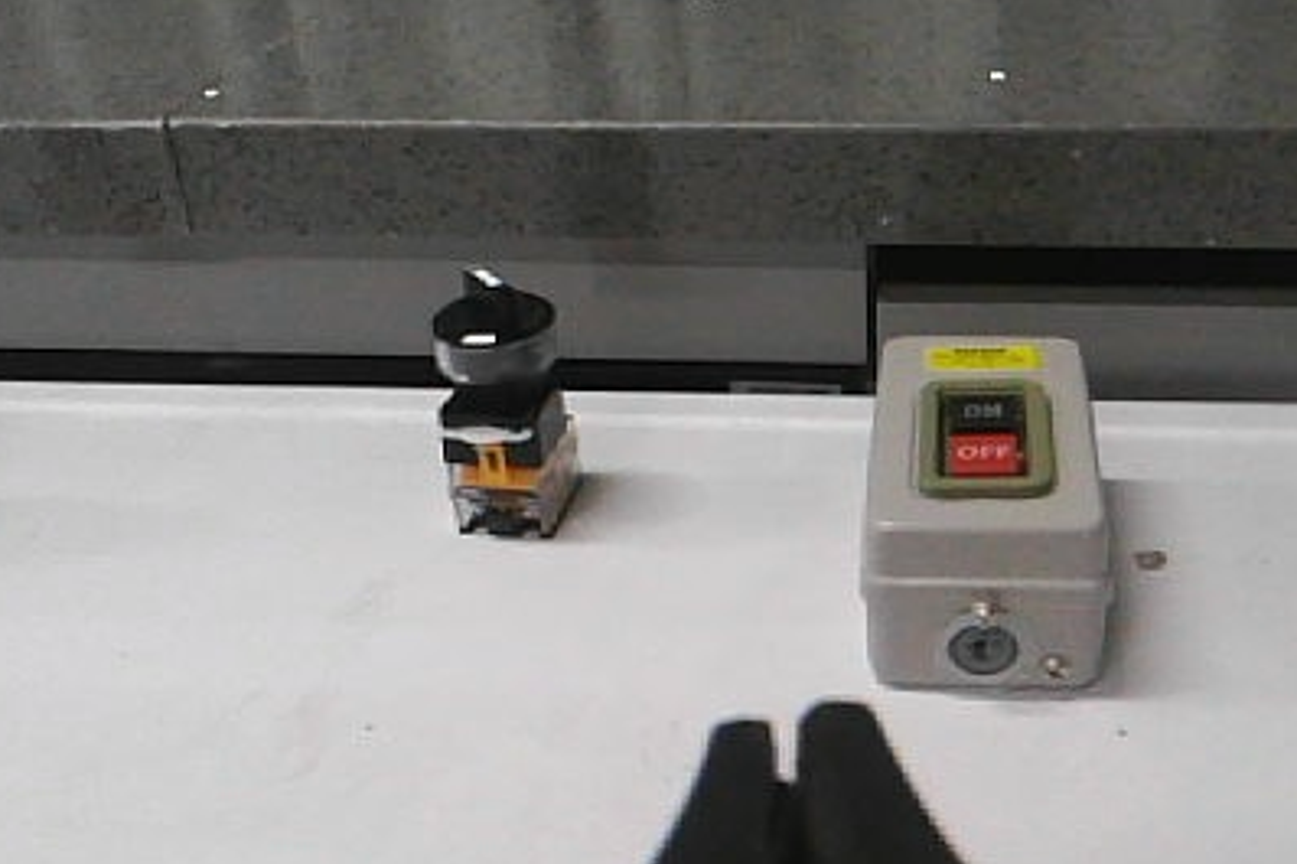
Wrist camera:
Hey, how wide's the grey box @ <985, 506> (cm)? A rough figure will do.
6

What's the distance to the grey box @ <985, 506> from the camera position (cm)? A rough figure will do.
38

